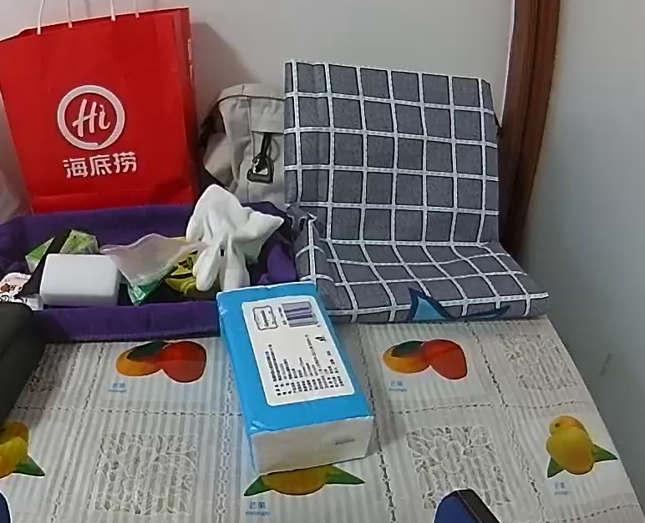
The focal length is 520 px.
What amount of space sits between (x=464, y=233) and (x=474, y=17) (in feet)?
1.13

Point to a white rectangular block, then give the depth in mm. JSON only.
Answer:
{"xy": [79, 281], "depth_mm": 478}

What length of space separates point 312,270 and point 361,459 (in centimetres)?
20.3

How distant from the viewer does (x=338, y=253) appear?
0.57 m

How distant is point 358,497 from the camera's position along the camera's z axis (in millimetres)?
346

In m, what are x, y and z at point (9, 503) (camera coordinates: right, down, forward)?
(-0.229, 0.176, 0.299)

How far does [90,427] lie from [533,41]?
2.523 ft

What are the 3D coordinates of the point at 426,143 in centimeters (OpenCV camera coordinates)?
(12.9, -14.5, 60.8)

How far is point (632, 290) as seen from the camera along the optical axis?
1.839ft

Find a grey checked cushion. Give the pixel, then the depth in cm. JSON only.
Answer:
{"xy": [388, 171], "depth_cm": 59.9}

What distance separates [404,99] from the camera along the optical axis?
0.60 meters

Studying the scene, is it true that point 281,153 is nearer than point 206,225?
No

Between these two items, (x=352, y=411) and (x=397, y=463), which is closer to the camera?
(x=352, y=411)

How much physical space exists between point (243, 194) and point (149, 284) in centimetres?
21.8

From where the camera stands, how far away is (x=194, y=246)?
49.5 cm

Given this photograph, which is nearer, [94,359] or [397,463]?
[397,463]

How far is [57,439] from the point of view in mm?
360

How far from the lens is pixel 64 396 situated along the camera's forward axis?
398 millimetres

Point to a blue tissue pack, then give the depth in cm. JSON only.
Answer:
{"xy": [292, 371], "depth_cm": 37.0}

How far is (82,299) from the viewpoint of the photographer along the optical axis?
0.48 meters
